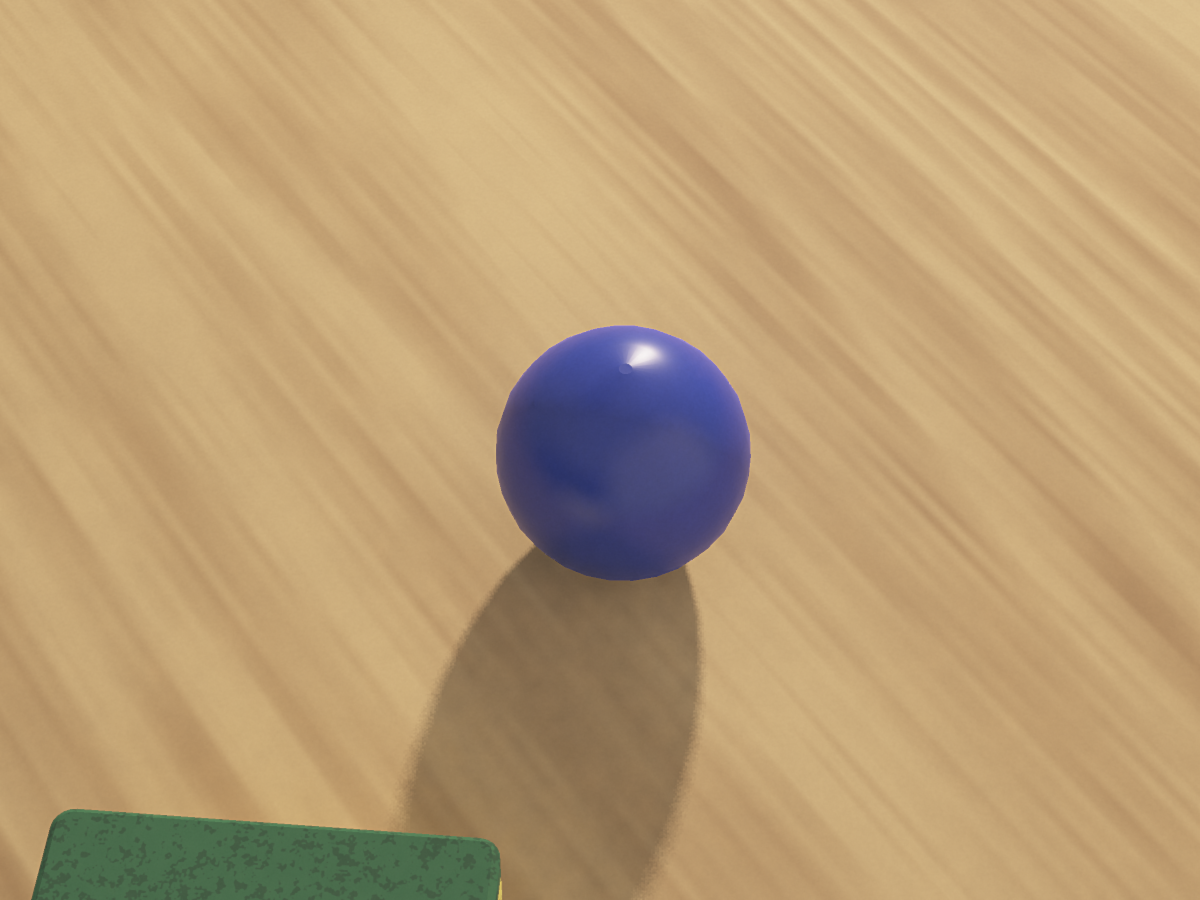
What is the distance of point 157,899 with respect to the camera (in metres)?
0.286

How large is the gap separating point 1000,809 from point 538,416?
90mm

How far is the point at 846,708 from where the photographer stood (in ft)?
1.139

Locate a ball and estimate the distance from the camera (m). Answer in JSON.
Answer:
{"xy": [623, 453], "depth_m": 0.333}

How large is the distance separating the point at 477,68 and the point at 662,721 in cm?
15.2

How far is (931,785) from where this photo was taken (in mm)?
339

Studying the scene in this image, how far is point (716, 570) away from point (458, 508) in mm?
44

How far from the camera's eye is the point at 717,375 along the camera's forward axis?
34.6cm

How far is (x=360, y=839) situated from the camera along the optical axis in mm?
292

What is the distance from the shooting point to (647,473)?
1.094ft

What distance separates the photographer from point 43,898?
286mm

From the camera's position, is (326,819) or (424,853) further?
(326,819)

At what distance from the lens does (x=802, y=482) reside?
375 millimetres

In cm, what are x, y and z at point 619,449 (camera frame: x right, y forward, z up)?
(0.3, 33.3, 0.0)

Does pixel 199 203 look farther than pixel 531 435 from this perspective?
Yes

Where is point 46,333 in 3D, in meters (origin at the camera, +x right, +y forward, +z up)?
(-0.097, 0.394, 0.020)

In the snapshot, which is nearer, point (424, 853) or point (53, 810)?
point (424, 853)
